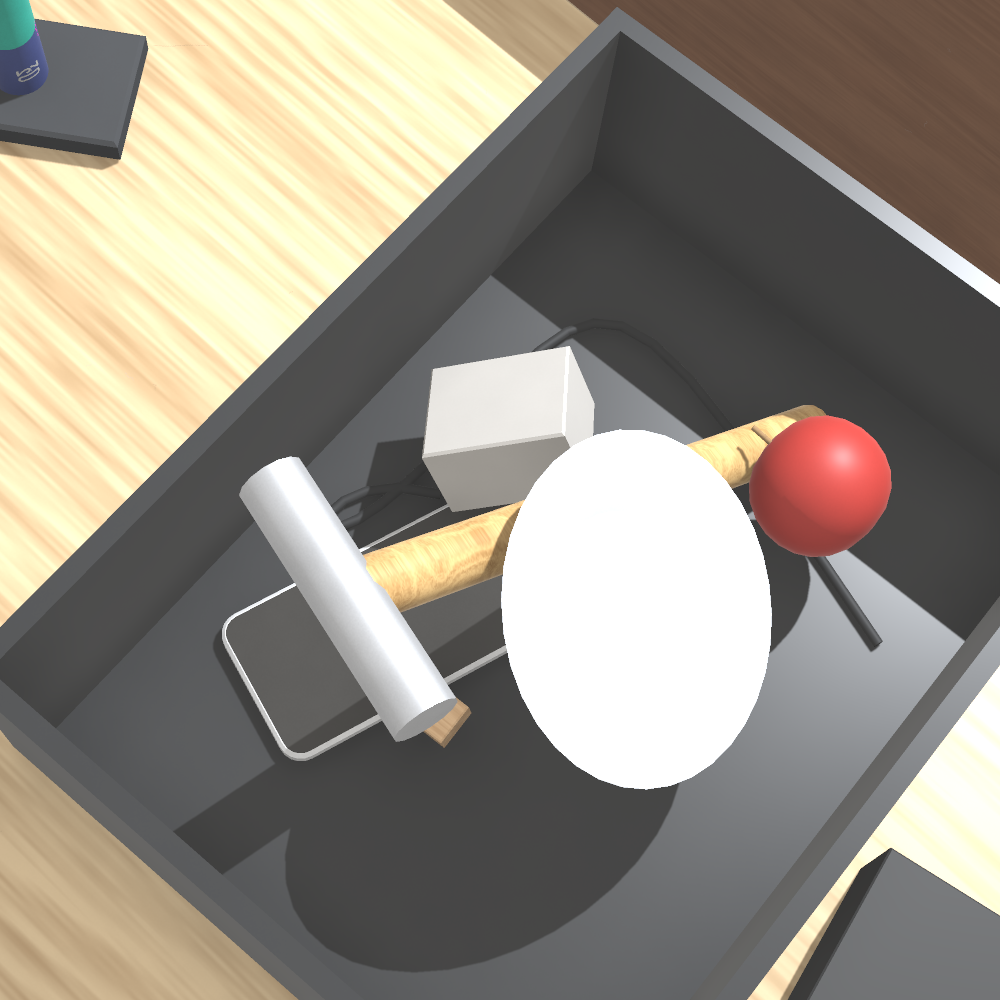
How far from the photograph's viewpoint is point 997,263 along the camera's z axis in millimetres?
1380

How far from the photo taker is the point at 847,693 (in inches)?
32.72

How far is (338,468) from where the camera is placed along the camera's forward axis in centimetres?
85.4

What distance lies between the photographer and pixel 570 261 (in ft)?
2.954

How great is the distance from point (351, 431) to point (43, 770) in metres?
0.208

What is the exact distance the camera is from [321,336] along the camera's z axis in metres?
0.752

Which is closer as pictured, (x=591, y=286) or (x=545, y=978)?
(x=545, y=978)

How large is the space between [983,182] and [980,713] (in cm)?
60.1

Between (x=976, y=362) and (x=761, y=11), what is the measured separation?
0.629m

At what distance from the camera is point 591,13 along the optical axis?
153.5 cm

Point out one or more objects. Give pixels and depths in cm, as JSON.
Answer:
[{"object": "block", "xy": [503, 425], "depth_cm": 79.5}, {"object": "plate", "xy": [636, 609], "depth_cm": 74.9}]

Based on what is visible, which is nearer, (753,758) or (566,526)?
(566,526)

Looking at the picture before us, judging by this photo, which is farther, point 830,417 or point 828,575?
point 828,575

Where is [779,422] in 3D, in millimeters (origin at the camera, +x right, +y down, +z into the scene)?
(127, -35, 838)

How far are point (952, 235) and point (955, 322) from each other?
0.622m

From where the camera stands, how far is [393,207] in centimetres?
90.8

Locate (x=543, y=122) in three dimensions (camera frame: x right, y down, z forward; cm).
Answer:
(1.9, -16.5, 80.6)

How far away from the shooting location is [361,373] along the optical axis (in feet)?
2.718
